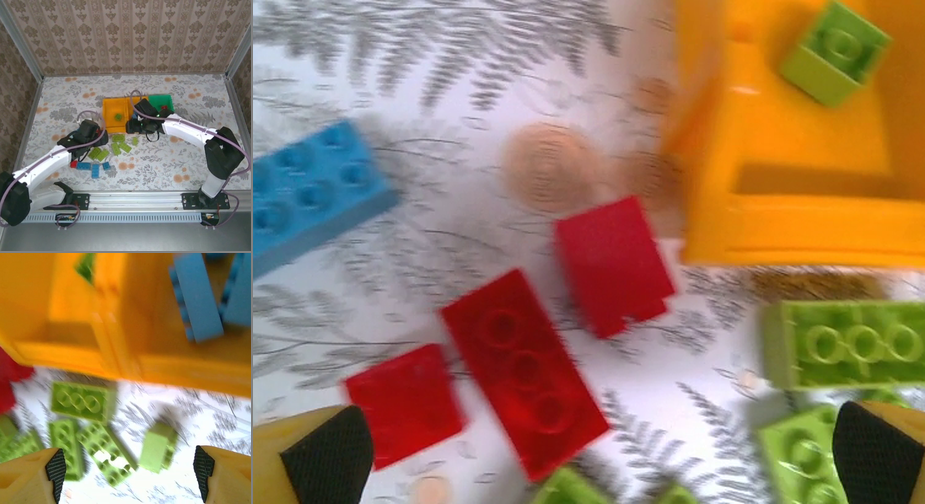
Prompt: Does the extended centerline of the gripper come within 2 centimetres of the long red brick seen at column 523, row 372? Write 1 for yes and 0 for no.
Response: 0

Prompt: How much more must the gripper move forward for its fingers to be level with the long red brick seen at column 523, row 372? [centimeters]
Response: 5.7 centimetres in the pointing direction.

